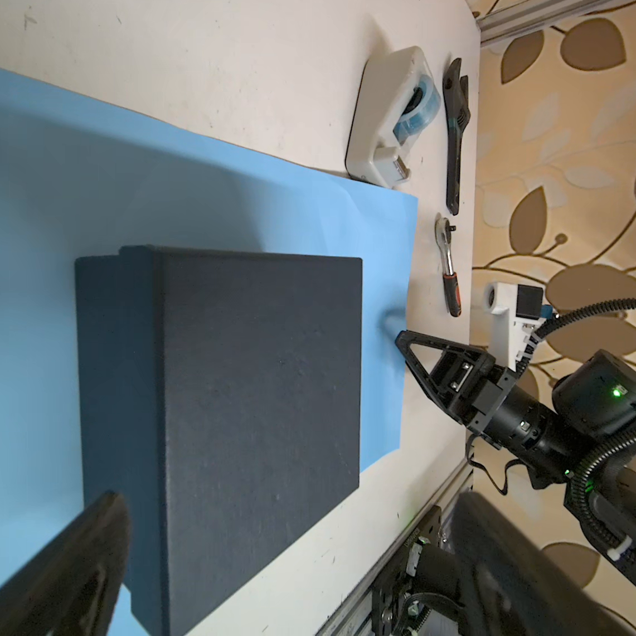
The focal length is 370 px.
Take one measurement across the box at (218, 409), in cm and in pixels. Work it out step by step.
Actual size ≈ 12.9 cm
Edges: (218, 251), (218, 606)
Apparent size = 606 - 251 = 355 px
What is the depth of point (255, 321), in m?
0.15
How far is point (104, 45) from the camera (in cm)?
17.4
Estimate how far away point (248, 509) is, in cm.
15.6
